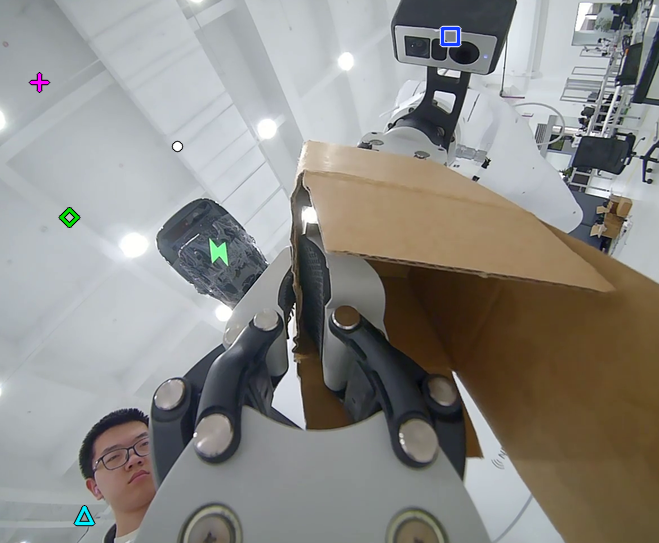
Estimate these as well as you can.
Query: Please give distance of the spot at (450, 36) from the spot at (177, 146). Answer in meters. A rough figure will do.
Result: 3.3 m
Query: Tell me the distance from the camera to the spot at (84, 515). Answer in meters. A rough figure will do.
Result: 3.3 m
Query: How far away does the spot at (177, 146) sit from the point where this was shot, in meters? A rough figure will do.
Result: 2.7 m
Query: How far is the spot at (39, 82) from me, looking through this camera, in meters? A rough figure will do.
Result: 1.9 m
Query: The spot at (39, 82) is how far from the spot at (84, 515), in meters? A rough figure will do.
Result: 5.0 m
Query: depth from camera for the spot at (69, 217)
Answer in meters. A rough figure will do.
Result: 2.3 m
